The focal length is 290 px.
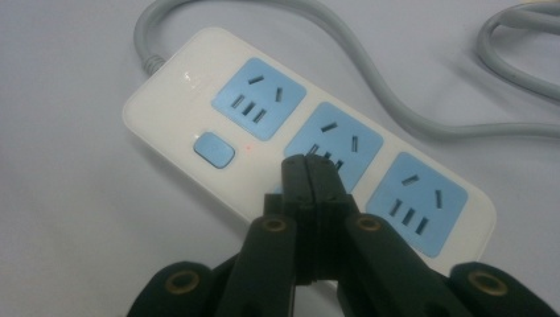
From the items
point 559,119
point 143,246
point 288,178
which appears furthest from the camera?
point 559,119

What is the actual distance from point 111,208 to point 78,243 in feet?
0.073

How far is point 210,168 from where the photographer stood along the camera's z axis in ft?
0.413

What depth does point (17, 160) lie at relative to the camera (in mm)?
155

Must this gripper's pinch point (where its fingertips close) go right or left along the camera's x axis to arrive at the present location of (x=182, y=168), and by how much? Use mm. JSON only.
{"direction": "left", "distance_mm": 51}

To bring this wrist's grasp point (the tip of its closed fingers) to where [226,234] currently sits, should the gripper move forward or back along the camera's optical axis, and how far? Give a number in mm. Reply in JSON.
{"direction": "forward", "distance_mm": 33}

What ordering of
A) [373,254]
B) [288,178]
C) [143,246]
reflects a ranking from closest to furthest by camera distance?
1. [373,254]
2. [288,178]
3. [143,246]

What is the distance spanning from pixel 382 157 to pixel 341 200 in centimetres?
5.9

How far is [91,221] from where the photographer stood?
146 mm

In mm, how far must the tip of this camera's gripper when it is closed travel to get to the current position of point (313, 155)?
15

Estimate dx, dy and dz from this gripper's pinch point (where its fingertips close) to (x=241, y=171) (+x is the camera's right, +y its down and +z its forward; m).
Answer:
(-0.026, -0.001, 0.013)

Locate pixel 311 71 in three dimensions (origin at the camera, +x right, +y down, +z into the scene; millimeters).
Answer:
(19, -53, 176)

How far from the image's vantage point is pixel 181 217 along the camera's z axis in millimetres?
147

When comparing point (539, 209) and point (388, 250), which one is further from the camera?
point (539, 209)

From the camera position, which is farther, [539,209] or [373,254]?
[539,209]

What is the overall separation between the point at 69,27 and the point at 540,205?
0.298m

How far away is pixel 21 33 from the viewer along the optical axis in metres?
0.181

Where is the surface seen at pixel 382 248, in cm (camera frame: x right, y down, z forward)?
(2.2, 2.0, 6.2)

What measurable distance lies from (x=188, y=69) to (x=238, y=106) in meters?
0.033

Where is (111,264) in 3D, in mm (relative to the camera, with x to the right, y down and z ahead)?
(-82, 52, 139)

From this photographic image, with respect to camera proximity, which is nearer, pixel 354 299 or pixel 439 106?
pixel 354 299

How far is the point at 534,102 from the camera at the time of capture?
0.567 ft

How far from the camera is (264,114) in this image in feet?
0.439

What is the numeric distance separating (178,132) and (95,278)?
0.082 meters

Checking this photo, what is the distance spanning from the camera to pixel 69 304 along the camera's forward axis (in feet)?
0.439

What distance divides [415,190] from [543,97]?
4.94 inches

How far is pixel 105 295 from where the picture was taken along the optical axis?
5.32 inches
